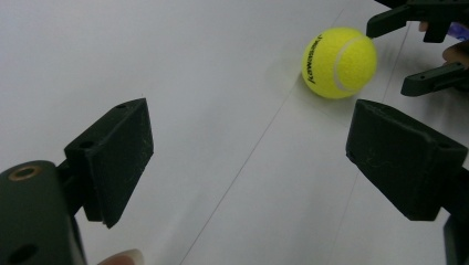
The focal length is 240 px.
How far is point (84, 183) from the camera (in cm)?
6.6
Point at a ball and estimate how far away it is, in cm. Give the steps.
Position in the image: (339, 62)
Edges: (302, 62), (376, 62)
Span in pixels = 376 − 302 = 74 px
Physical span ≈ 6.4 cm
Depth = focal length × physical span ÷ span in pixels = 240 × 6.4 ÷ 74 = 20.8 cm
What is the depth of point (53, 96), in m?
0.202
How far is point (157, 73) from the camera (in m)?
0.231
